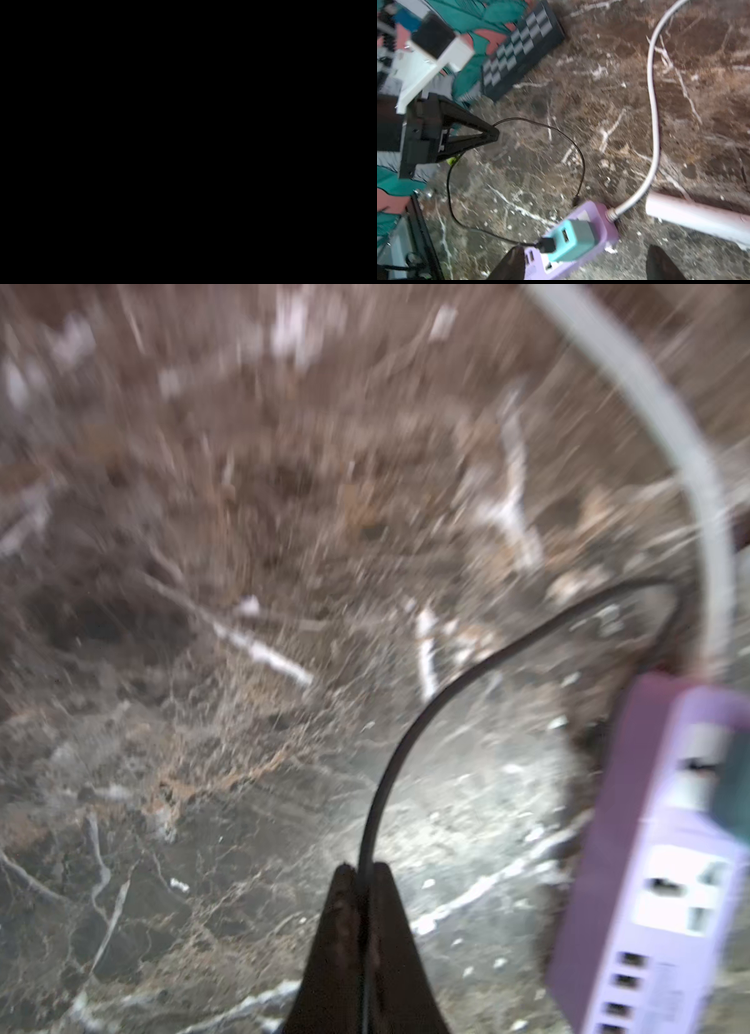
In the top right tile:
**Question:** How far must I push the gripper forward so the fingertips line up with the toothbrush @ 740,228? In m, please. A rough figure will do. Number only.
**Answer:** 0.07

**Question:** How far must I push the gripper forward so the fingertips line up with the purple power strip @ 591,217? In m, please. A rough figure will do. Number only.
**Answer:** 0.12

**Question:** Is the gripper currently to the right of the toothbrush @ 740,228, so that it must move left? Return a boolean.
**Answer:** False

